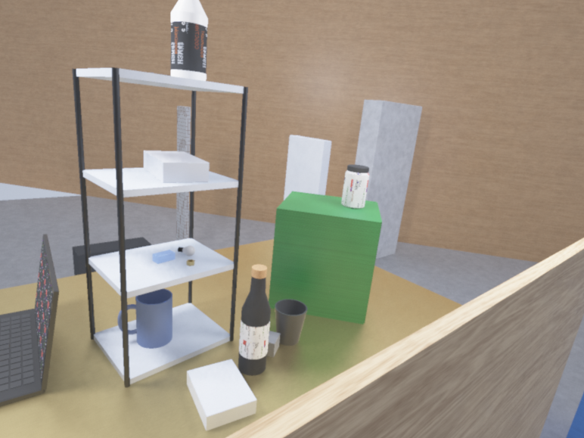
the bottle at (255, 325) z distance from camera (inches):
28.7
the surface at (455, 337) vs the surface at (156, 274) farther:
surface at (156, 274)
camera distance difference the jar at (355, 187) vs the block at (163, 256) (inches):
8.7
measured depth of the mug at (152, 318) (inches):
30.5
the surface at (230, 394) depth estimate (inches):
26.2
